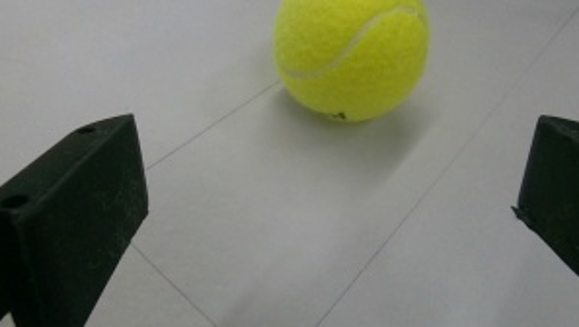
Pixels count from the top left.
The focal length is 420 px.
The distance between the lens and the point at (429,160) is 18.6 cm.
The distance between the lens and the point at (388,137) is 19.4 cm.
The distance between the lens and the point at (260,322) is 13.4 cm.
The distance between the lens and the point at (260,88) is 21.1 cm.
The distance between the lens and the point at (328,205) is 16.6 cm.
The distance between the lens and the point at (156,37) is 23.4 cm.
